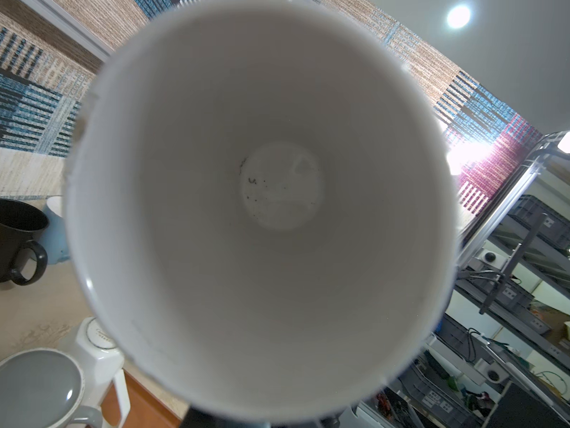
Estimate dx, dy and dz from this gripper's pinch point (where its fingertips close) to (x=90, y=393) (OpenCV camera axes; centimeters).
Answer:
(-20.8, 14.2, 15.7)

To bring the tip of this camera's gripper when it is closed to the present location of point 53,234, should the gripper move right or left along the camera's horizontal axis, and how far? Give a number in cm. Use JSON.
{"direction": "left", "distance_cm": 40.3}

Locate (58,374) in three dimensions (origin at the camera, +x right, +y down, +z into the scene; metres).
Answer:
(-0.215, 0.143, 0.206)

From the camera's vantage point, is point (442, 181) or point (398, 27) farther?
point (398, 27)

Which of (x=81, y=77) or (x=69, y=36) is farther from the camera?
(x=81, y=77)

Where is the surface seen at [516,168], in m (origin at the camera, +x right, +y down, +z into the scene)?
(0.650, -0.122, 0.765)

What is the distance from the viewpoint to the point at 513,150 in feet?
2.496

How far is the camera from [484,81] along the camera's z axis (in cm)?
71.8

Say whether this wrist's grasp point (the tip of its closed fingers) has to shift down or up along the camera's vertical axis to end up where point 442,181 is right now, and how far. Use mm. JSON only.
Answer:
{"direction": "up", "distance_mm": 54}

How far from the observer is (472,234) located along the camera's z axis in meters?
0.765

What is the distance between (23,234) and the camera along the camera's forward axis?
0.319 meters

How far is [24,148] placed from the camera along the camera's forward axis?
0.457 metres

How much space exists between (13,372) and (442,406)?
251.3 centimetres

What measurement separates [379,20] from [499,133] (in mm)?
454

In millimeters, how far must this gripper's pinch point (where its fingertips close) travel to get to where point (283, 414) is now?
49

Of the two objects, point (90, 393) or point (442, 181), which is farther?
point (90, 393)

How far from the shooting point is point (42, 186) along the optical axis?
54.3cm

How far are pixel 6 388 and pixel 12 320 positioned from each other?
21.5cm

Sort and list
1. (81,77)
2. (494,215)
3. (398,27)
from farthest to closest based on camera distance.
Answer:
(494,215), (398,27), (81,77)

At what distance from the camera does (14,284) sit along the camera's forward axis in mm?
342

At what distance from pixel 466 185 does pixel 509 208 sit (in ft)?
0.386

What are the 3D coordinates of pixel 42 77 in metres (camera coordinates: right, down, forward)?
(-0.487, -0.256, 0.415)

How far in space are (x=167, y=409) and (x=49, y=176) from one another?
598 millimetres

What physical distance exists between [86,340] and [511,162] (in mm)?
1042

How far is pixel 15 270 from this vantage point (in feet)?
1.095

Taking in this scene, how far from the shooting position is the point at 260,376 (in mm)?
56

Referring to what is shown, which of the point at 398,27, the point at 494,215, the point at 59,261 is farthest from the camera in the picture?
the point at 494,215
